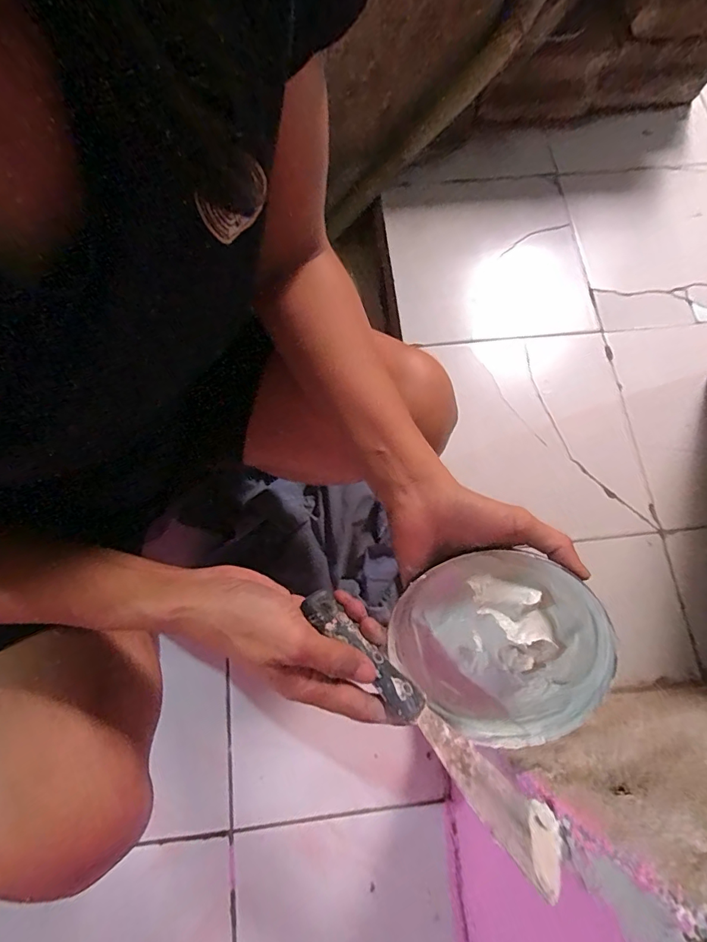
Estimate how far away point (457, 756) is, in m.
0.266
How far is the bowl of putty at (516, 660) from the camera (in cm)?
33.2
